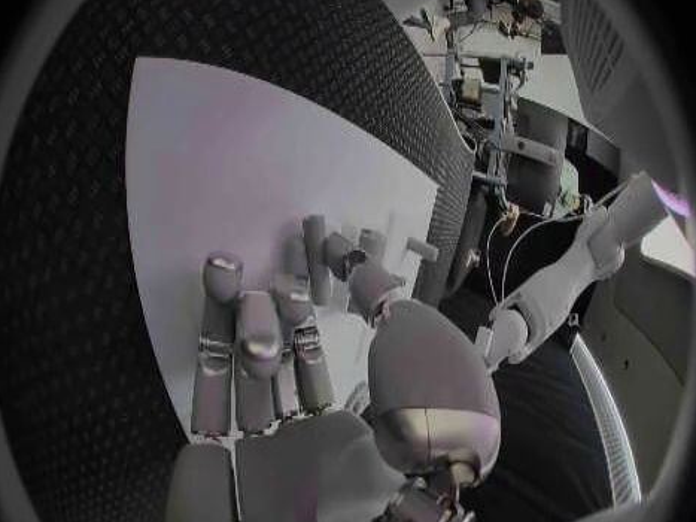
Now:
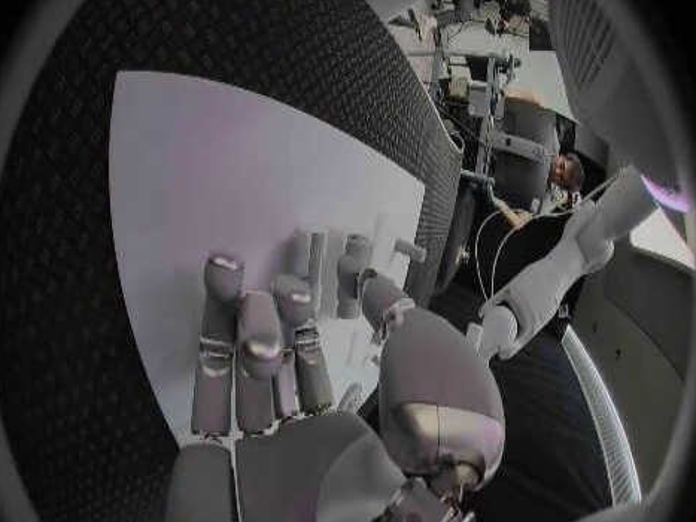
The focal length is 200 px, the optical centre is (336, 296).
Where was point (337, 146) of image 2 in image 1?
[352, 141]
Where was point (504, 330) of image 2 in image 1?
[514, 334]
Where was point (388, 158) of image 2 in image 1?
[401, 156]
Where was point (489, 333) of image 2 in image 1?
[499, 337]
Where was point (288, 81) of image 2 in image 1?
[305, 74]
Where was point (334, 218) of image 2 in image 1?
[348, 212]
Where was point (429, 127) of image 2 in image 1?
[443, 127]
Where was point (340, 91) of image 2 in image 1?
[356, 87]
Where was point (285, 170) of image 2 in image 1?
[301, 162]
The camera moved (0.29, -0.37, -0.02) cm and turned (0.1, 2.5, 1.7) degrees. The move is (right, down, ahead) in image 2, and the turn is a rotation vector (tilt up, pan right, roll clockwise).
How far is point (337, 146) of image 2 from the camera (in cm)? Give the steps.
Same point in image 1: (352, 141)
Lens distortion: too large to triangulate
Estimated depth ≈ 14.2 cm
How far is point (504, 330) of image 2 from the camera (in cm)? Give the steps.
Same point in image 1: (514, 334)
Lens distortion: too large to triangulate
Estimated depth ≈ 32.0 cm
